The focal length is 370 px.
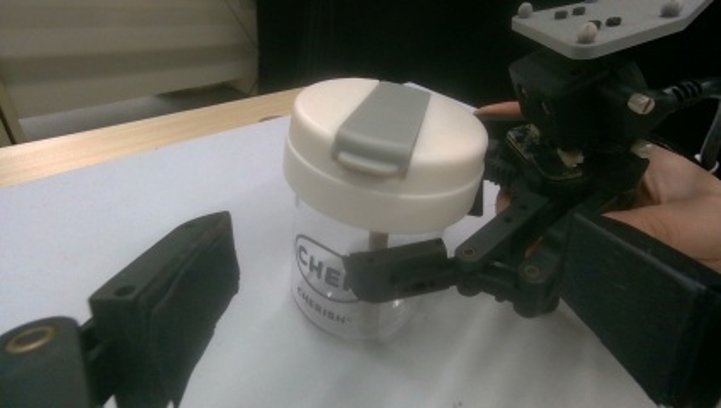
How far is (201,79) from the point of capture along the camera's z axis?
1605 millimetres

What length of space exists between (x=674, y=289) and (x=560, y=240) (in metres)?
0.062

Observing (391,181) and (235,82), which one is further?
(235,82)

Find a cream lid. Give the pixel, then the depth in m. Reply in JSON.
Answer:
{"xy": [383, 153], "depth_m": 0.116}

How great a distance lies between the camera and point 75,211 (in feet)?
0.774

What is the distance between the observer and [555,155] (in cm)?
15.4

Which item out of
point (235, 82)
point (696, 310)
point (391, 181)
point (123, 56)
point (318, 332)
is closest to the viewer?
point (696, 310)

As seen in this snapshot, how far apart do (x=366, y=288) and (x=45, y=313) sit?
0.161 m

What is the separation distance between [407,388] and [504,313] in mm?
84

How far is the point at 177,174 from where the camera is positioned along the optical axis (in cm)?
28.7

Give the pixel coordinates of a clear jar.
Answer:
(340, 281)

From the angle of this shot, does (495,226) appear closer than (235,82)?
Yes

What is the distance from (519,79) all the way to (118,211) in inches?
9.84

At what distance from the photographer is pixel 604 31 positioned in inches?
4.70

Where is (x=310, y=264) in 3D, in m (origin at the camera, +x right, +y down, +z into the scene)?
(-0.021, 0.027, 0.162)

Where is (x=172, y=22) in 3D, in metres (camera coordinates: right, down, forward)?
(-0.704, -0.683, 1.381)

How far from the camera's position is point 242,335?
18.4 cm

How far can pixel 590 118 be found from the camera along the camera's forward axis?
133 millimetres

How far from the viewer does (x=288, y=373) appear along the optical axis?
172 mm
